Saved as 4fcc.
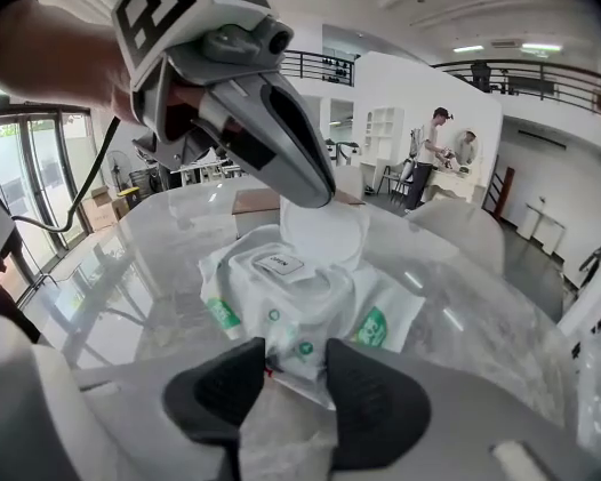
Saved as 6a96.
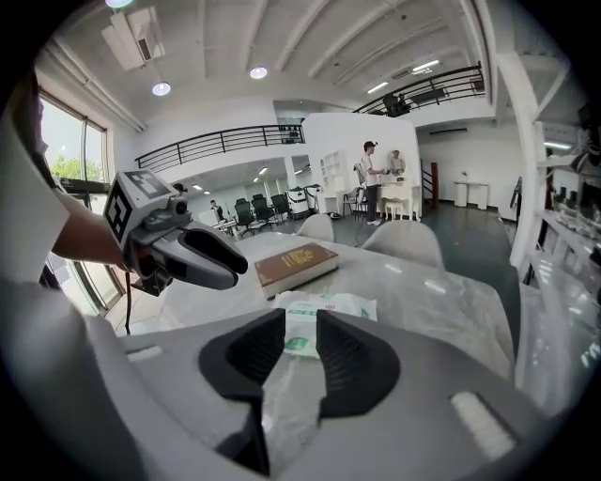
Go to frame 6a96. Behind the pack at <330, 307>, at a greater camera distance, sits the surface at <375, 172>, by 269 centimetres.
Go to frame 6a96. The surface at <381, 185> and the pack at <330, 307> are 361 centimetres apart.
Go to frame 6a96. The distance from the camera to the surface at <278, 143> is 479 centimetres.
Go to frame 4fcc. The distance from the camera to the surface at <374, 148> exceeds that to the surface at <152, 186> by 111 centimetres.
